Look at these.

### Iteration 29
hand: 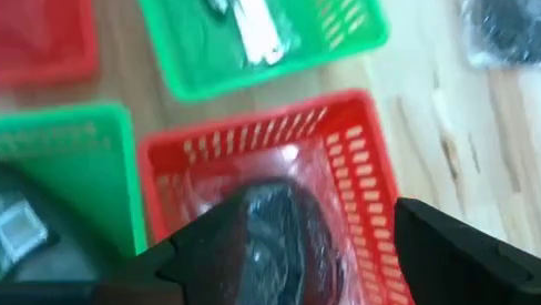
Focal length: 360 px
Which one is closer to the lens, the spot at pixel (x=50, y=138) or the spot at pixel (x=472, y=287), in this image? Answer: spot at pixel (x=472, y=287)
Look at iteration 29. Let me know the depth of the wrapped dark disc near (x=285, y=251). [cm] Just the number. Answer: 19
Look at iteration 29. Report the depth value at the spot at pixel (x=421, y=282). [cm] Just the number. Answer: 9

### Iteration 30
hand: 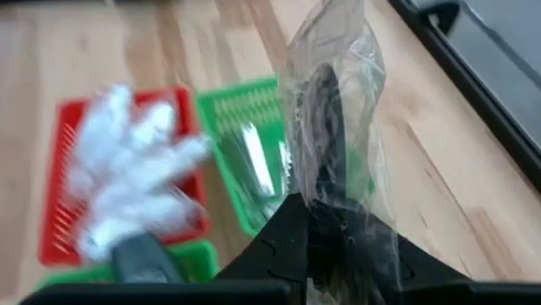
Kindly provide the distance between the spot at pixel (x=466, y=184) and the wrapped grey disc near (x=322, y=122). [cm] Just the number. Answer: 33
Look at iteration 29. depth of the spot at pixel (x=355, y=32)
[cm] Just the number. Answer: 20
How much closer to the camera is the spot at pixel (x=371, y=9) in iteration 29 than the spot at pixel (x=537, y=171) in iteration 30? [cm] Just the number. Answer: 18
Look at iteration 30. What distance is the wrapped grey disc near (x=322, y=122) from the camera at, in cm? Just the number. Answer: 10
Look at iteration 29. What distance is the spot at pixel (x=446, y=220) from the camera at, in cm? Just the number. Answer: 8
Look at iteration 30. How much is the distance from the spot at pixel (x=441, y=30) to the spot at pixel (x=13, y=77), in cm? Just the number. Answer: 58
